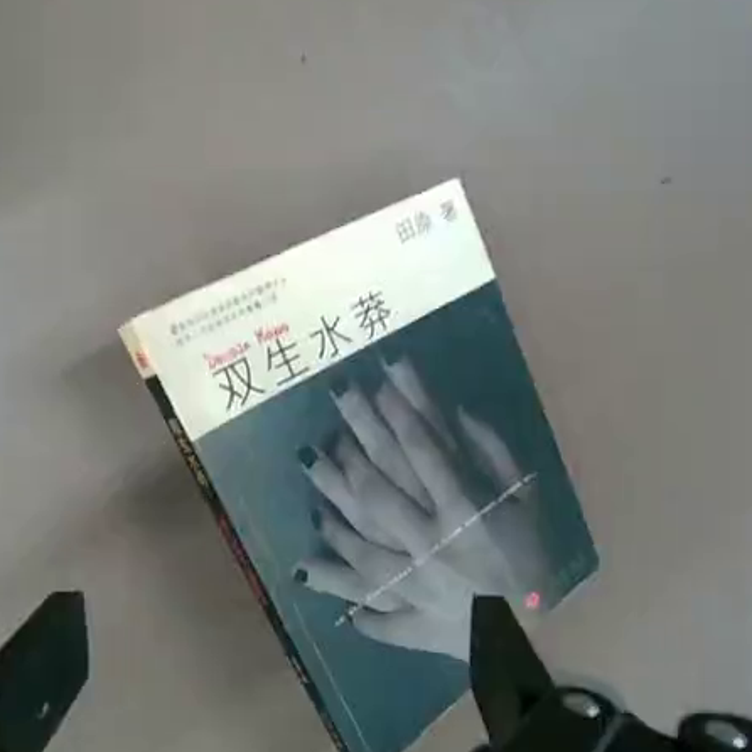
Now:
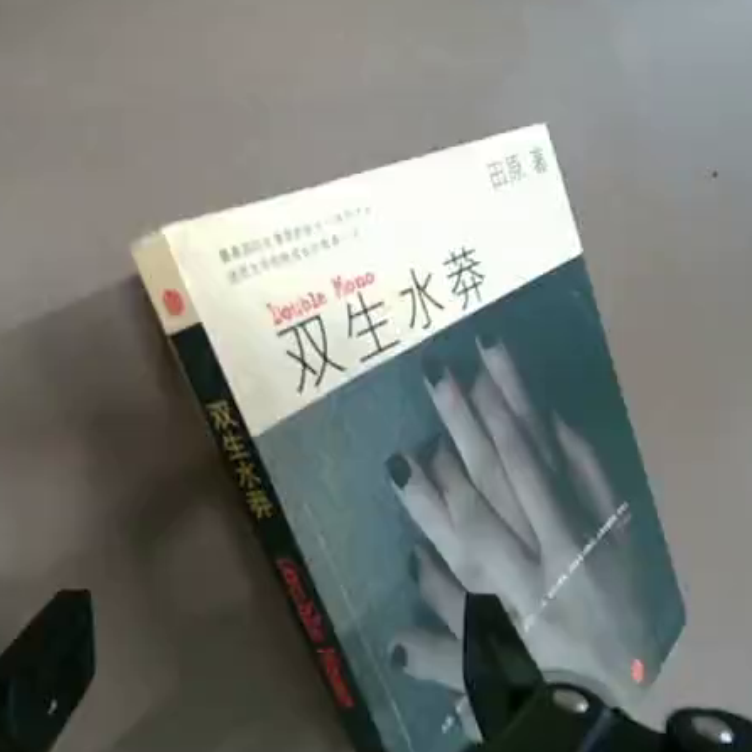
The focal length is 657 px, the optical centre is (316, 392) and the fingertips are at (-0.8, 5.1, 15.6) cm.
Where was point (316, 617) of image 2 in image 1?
[239, 550]
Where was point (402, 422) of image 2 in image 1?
[310, 423]
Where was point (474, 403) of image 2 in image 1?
[377, 405]
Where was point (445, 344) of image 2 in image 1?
[351, 365]
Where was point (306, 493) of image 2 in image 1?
[231, 472]
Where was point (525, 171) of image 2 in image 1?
[434, 222]
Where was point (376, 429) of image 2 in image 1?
[289, 429]
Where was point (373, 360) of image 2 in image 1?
[287, 383]
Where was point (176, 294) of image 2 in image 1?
[142, 357]
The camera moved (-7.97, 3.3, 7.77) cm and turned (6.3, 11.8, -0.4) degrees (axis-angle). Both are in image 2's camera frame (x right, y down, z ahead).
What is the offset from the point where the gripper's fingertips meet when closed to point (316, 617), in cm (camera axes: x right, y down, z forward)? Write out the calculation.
In image 1: (239, 550)
Lens distortion: small
Without the rotation = (239, 550) rotated by (-6.3, -11.8, 0.4) degrees = (89, 638)
Parallax in x = 89 - 316 = -227 px
Pixels from centre = 89 - 316 = -227 px
Depth = (focal length * move right - pixels from centre * move ahead) / parallax = (657 * (-7.97) - (-227) * 7.77) / (-227) = (-5236.29 - (-1763.79)) / (-227) = -3472.5 / (-227) = 15.3 cm
Right of the camera = (x - centre x) * depth / focal length = (316 - 316) * 15.3 / 657 = 0.0 cm
Down from the camera = (y - centre y) * depth / focal length = (617 - 392) * 15.3 / 657 = 5.2 cm
Offset = (right, down, depth) - fingertips = (0.0, 5.2, 15.3) - (-0.8, 5.1, 15.6) = (0.8, 0.1, -0.3) cm
Between the fingers? yes
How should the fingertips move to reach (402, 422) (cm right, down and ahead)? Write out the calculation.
In image 1: (310, 423)
Lens distortion: small
Without the rotation = (310, 423) rotated by (-6.3, -11.8, 0.4) degrees = (171, 497)
Parallax in x = 171 - 402 = -231 px
Pixels from centre = 171 - 316 = -145 px
Depth = (focal length * move right - pixels from centre * move ahead) / parallax = (657 * (-7.97) - (-145) * 7.77) / (-231) = (-5236.29 - (-1126.65)) / (-231) = -4109.64 / (-231) = 17.8 cm
Right of the camera = (x - centre x) * depth / focal length = (402 - 316) * 17.8 / 657 = 2.3 cm
Down from the camera = (y - centre y) * depth / focal length = (422 - 392) * 17.8 / 657 = 0.8 cm
Offset = (right, down, depth) - fingertips = (2.3, 0.8, 17.8) - (-0.8, 5.1, 15.6) = (3.1, -4.3, 2.2) cm
Between the fingers? no
